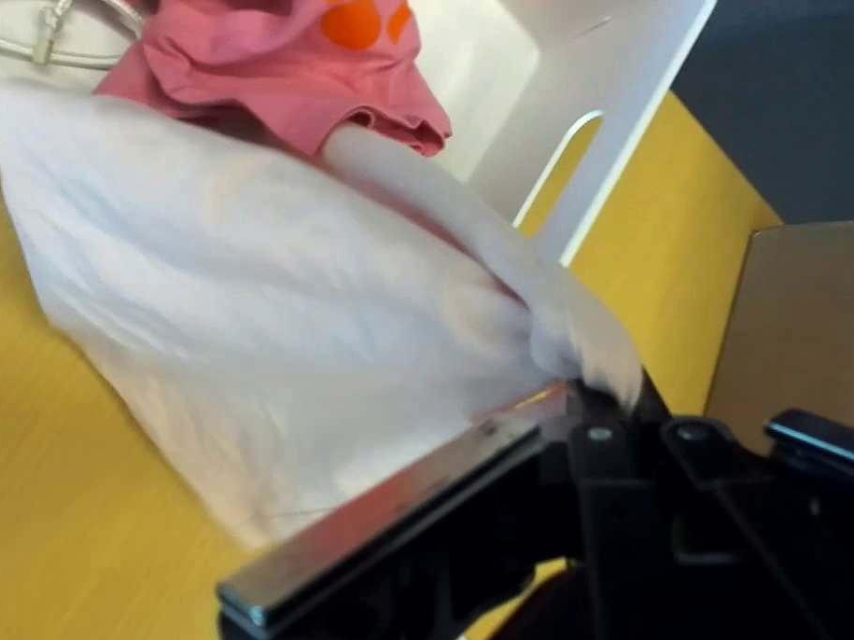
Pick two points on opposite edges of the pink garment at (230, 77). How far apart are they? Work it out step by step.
True size ≈ 16.5 cm
Opposite edges: (105, 77), (422, 77)
Size in pixels = 422 - 105 = 317 px
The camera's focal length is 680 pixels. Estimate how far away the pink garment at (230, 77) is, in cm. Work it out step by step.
Distance from the camera = focal length × true size / size in pixels = 680 × 16.5 / 317 = 35.4 cm
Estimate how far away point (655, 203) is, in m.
0.57
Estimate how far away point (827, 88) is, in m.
1.76
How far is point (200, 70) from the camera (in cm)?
33.9
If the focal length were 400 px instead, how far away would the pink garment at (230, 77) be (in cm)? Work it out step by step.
Distance from the camera = focal length × true size / size in pixels = 400 × 16.5 / 317 = 20.8 cm
